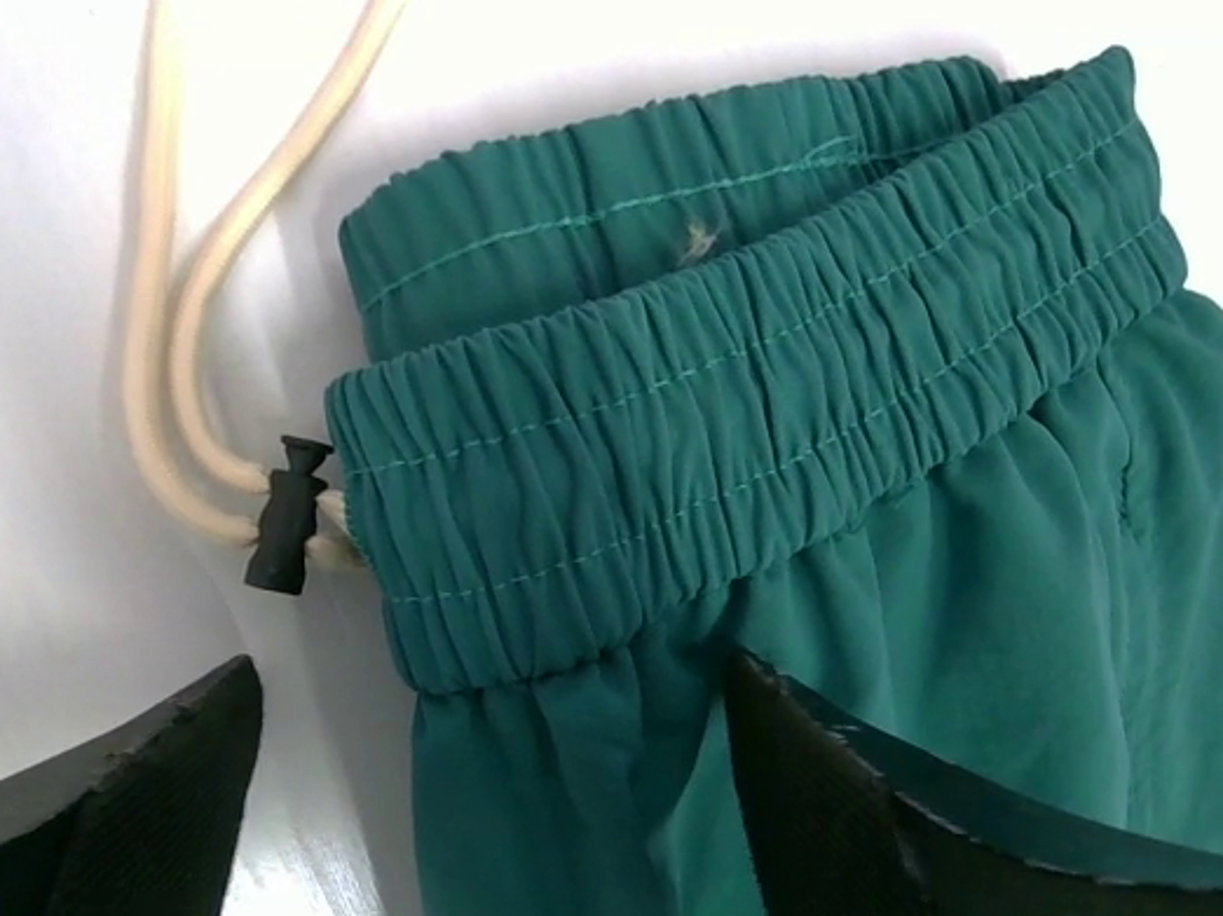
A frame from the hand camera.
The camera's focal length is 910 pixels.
Q1. Would a ruler show the gathered elastic waistband at 675,331 as wider than 100 mm? Answer yes or no.
A1. no

Q2. How much is the distance from the white drawstring at 155,359 to the gathered elastic waistband at 675,331?
A2. about 77 mm

Q3. Could you estimate how far the white drawstring at 155,359 is from the camera?
A3. about 136 mm

